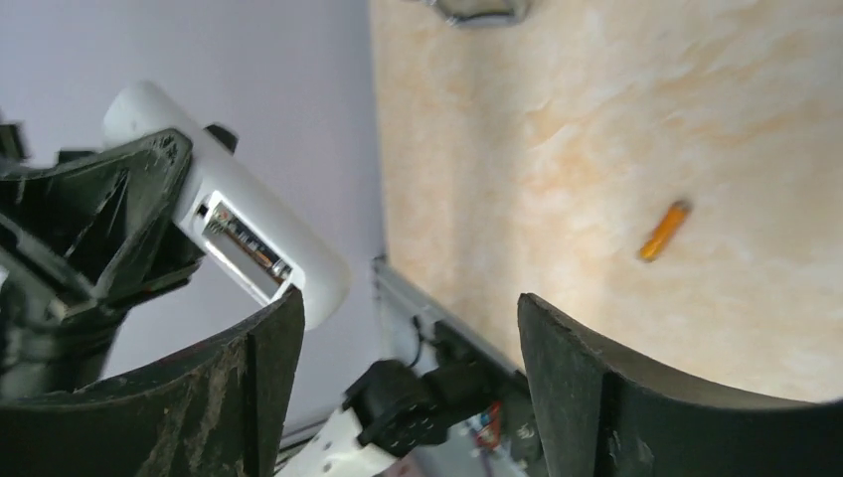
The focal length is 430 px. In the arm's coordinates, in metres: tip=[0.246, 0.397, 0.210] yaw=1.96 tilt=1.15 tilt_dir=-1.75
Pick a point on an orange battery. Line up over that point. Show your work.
Orange battery: at (674, 218)
Going straight down, the gripper lands at: (724, 223)
Offset right in the picture ≈ -0.024 m
Offset up in the picture ≈ -0.002 m
Picture right, in the arm's axes = (cos(yaw), sin(yaw)) = (cos(1.96), sin(1.96)) = (-0.379, 0.925)
Picture up, in the arm's axes = (-sin(yaw), cos(yaw)) = (-0.925, -0.379)
Move = offset right × picture right + offset up × picture up = -0.024 × (-0.379, 0.925) + (-0.002) × (-0.925, -0.379) = (0.011, -0.021) m
Goal = tip + move = (0.246, 0.397) + (0.011, -0.021) = (0.257, 0.376) m
Distance to move = √(0.011² + (-0.021)²) = 0.024 m
Lined up before moving (within 0.02 m)? 0.024 ≥ 0.02, so no
